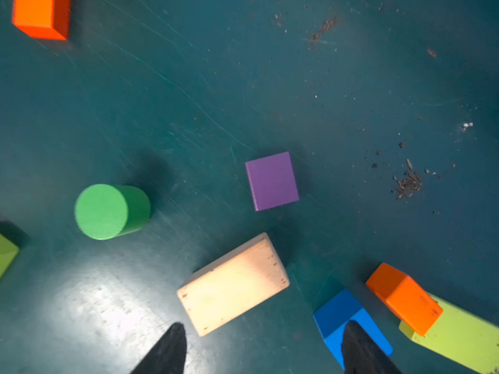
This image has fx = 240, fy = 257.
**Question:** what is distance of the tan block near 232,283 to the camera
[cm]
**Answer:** 13.5 cm

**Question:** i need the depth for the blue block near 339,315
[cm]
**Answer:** 14.9 cm

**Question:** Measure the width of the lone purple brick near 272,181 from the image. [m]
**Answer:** 0.028 m

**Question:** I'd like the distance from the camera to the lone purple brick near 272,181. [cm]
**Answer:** 15.0 cm

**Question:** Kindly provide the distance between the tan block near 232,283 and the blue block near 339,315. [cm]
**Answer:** 7.0 cm

